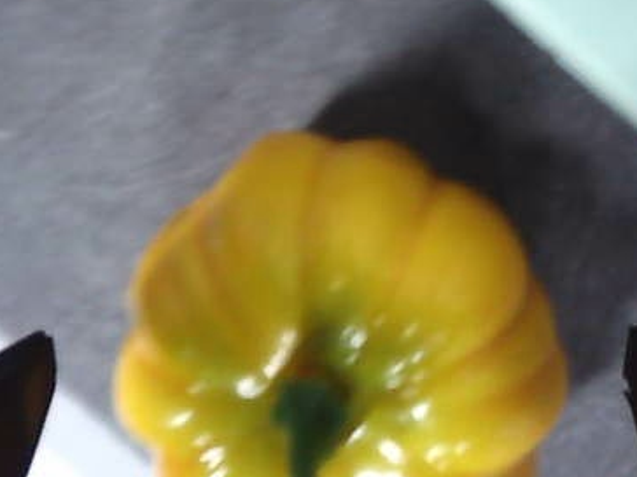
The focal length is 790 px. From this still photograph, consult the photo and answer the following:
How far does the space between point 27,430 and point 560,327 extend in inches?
4.29

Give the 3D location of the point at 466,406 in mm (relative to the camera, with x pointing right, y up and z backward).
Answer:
(23, -26, -126)

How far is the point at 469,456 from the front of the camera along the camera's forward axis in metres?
0.127

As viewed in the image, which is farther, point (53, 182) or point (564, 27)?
point (53, 182)

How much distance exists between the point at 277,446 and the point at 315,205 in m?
0.040

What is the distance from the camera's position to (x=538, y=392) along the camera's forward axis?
0.427 ft

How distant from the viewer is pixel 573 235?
165mm

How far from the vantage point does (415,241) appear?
0.413ft

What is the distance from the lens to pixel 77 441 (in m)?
0.212

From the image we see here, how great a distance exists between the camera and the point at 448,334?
0.125 metres

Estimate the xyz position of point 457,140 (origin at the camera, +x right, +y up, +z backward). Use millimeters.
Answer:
(29, 21, -164)

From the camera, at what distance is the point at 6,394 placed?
0.110 metres

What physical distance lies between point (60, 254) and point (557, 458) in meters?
0.126

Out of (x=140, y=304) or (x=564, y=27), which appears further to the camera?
(x=140, y=304)

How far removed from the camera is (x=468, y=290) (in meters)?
0.126

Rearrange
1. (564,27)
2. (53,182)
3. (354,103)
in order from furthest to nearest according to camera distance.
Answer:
(53,182)
(354,103)
(564,27)

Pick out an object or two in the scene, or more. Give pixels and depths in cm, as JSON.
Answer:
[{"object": "pumpkin", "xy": [343, 353], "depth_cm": 12.7}]
